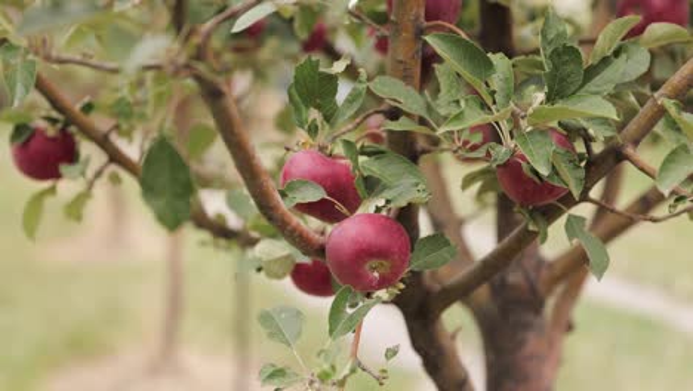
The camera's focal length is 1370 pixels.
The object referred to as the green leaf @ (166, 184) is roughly 0.08m long.
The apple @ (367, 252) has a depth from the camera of 1.13m.
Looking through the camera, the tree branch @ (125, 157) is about 1.44m away.
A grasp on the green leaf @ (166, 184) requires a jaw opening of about 0.04m.
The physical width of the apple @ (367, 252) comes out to 0.07m.
